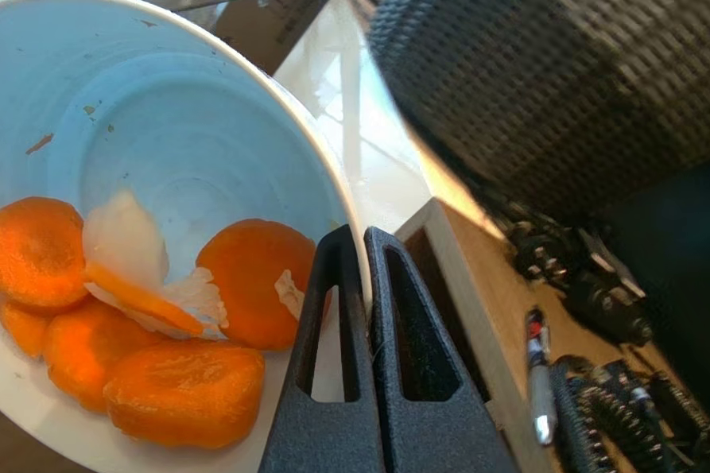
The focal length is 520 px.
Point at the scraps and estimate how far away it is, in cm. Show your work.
Pixel: (175, 386)
Edge pixels: (108, 416), (153, 216)
Apparent size = √((153 − 108)² + (416 − 216)²) = 205 px
Physical size ≈ 6.3 cm
Distance = focal length × physical size / apparent size = 520 × 6.3 / 205 = 16.0 cm
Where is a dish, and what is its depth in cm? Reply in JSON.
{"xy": [127, 117], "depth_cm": 15.7}
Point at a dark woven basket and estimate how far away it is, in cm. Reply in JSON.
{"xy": [603, 69], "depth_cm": 39.6}
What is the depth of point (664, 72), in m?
0.391
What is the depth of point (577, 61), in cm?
40.3
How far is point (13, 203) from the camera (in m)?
0.150
